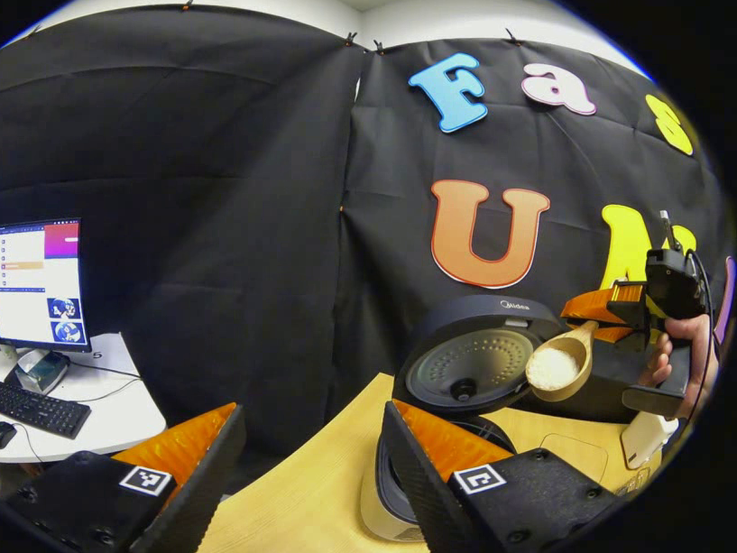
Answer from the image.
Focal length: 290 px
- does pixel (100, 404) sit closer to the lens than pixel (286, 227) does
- Yes
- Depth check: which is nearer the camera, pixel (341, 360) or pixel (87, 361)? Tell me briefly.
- Pixel (87, 361) is closest.
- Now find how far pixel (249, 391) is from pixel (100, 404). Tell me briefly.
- My estimate is 52.7 cm.
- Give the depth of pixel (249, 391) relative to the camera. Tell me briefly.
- The depth is 81.2 cm.
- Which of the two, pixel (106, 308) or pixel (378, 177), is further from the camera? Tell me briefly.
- That's pixel (378, 177).
